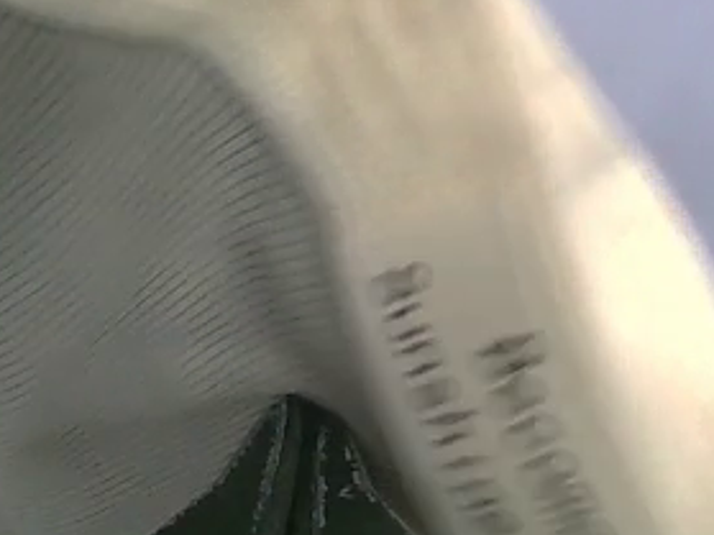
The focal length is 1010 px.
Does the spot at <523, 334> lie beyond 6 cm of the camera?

yes

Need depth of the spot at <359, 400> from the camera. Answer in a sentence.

The spot at <359, 400> sits about 13.2 cm away.

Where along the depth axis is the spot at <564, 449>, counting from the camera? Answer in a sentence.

It's 12.0 cm away.

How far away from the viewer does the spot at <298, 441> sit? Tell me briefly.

About 12.6 cm.

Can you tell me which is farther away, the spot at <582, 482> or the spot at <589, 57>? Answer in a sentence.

I think the spot at <589, 57>.

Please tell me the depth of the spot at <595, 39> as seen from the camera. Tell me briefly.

Depth: 60.7 cm.

